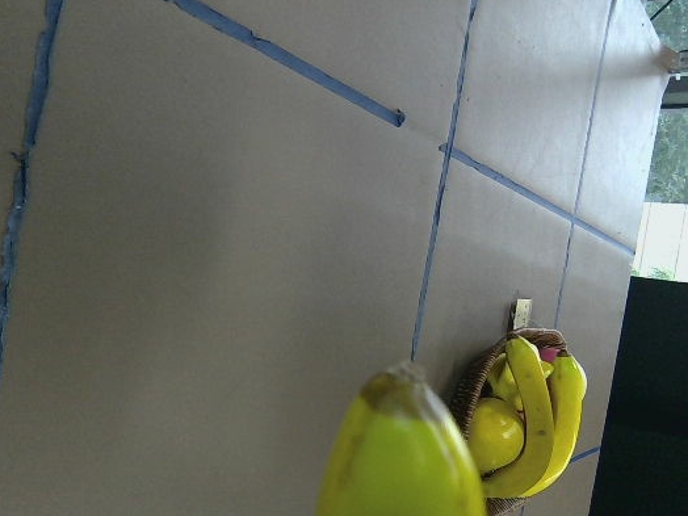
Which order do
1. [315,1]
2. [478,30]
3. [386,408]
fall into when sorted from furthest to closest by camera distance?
[478,30]
[315,1]
[386,408]

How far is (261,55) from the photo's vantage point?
404 millimetres

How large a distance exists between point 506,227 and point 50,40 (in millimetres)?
560

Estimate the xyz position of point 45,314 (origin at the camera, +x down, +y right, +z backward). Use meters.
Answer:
(0.029, -0.152, -0.308)

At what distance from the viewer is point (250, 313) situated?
0.42 metres

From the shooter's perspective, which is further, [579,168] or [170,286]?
[579,168]

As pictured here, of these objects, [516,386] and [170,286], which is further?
[516,386]

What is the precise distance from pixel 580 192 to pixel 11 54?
830 millimetres

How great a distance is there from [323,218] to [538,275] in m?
0.47

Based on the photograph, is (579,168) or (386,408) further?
(579,168)

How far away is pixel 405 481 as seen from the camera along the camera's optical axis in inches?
4.84

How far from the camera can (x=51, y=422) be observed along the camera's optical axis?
0.32 m

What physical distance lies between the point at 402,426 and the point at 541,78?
730 millimetres

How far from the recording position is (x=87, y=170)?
12.50 inches

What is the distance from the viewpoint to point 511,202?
740 millimetres

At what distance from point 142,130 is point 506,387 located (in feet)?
1.63

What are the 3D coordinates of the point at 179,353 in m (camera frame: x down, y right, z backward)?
(0.060, -0.103, -0.377)

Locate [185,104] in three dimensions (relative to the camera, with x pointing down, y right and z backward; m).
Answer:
(-0.090, -0.093, -0.361)

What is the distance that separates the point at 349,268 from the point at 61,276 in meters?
0.24

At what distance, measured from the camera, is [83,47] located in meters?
0.31

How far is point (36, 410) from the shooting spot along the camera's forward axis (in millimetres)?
309

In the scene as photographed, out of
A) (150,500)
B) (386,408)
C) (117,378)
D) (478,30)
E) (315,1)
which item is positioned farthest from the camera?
(478,30)

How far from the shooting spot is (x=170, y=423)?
0.38 meters
